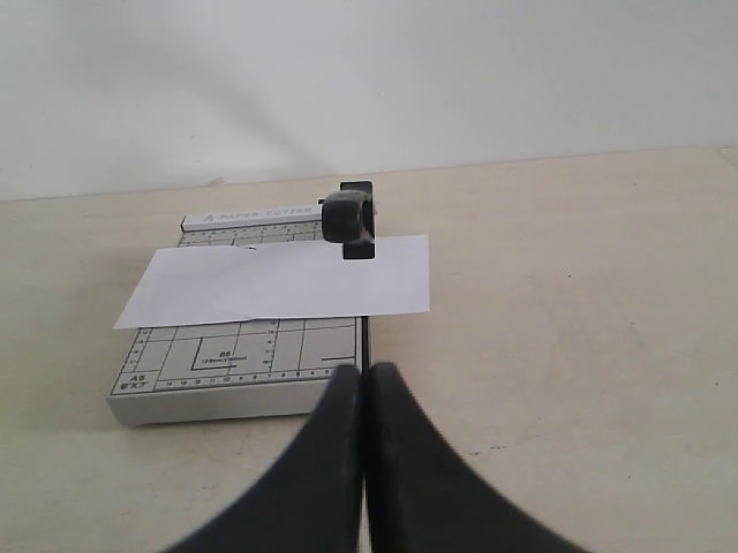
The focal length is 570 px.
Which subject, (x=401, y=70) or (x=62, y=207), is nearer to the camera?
(x=401, y=70)

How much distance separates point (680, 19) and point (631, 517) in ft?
1.606

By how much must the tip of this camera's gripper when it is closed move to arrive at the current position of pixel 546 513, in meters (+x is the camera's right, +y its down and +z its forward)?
(0.106, 0.123, 0.219)

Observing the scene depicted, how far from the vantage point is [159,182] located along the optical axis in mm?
720

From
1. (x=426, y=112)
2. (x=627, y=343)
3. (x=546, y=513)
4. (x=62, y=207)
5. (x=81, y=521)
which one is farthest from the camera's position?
(x=62, y=207)

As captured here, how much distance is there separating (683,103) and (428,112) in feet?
0.920

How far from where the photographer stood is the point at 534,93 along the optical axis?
2.078 ft

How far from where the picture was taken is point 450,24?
58.8cm

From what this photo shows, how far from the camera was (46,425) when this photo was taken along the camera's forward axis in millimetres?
432

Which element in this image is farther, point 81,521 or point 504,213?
point 504,213

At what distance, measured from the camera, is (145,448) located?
0.406 meters

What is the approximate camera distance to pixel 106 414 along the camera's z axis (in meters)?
0.436

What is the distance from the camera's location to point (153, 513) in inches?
14.39

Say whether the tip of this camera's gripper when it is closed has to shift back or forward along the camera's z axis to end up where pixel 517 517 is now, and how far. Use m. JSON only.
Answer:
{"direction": "back", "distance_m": 0.054}

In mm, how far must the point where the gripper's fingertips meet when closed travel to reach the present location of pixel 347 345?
296

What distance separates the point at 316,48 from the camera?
60.7 cm

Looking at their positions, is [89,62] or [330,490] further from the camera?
[89,62]

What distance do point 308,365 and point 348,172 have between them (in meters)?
0.352

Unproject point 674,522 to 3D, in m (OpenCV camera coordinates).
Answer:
(0.174, 0.154, 0.326)

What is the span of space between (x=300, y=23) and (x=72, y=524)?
483 millimetres

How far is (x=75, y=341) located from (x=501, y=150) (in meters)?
0.494

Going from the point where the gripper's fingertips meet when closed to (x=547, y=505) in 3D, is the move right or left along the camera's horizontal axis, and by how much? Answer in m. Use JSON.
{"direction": "right", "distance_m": 0.108}

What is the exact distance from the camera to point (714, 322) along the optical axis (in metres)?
0.446

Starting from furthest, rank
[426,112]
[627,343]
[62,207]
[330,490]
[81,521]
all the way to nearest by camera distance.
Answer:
[62,207], [426,112], [627,343], [81,521], [330,490]

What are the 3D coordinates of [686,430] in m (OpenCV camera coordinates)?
(0.207, 0.116, 0.373)

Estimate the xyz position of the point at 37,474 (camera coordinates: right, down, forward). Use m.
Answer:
(-0.229, 0.154, 0.398)

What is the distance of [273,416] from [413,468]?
0.357 meters
